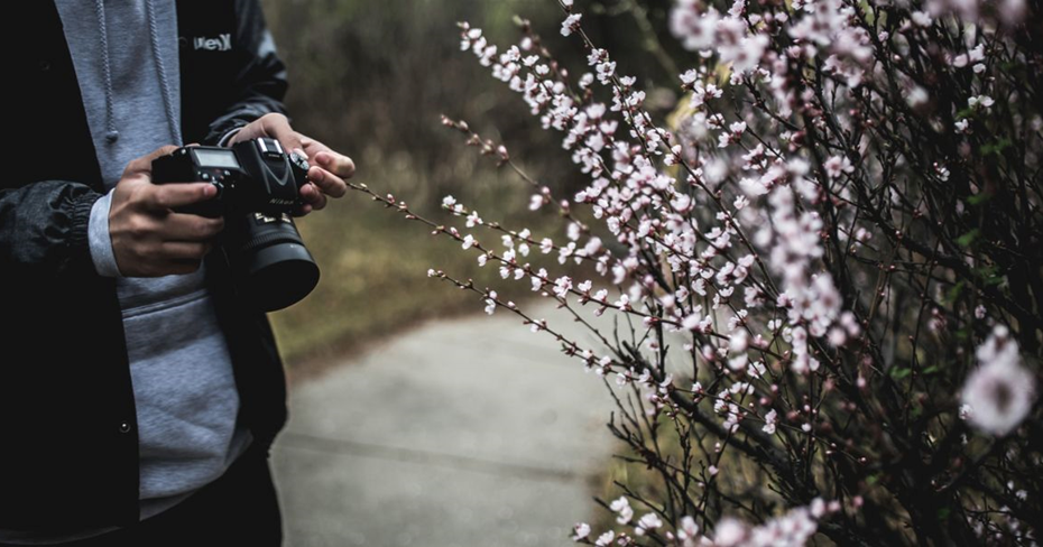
Operator: how wide the camera lens is? Roughly is fine.
Robot: I'd say 9 centimetres.
Operator: What's the distance to the black dslr camera from the camera position? Roughly is fine.
Robot: Depth: 95 centimetres.
Operator: the depth at the camera lens? Roughly is fine.
Robot: Maybe 91 centimetres.
